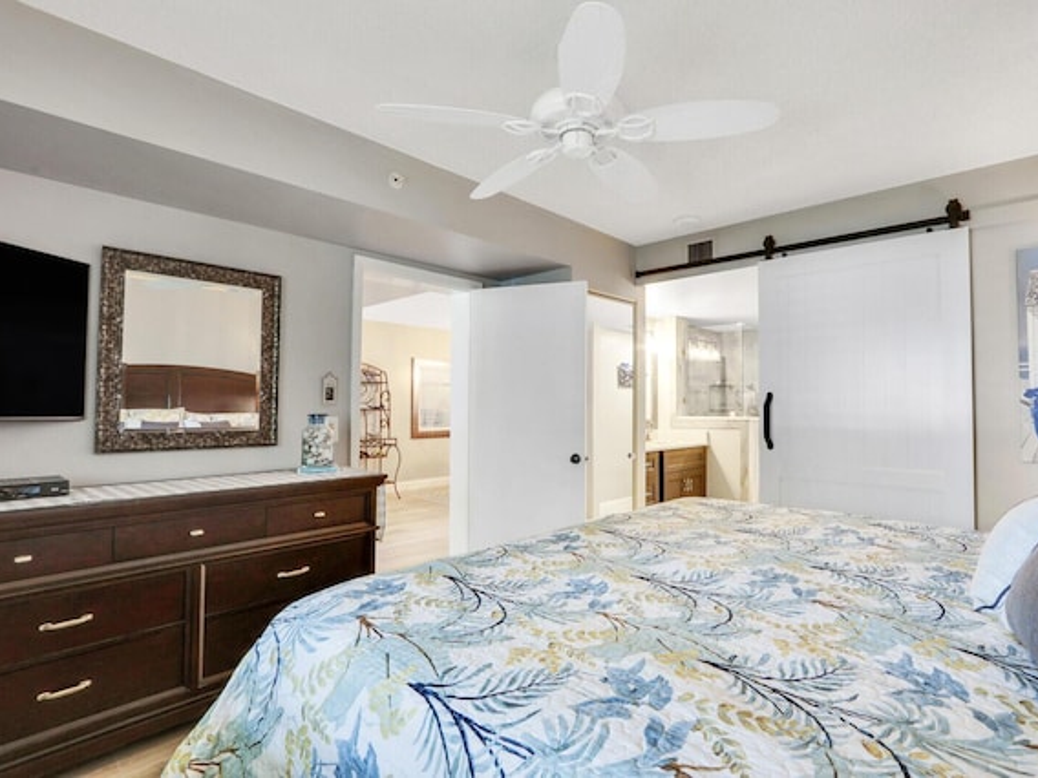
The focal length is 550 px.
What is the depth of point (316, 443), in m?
2.768
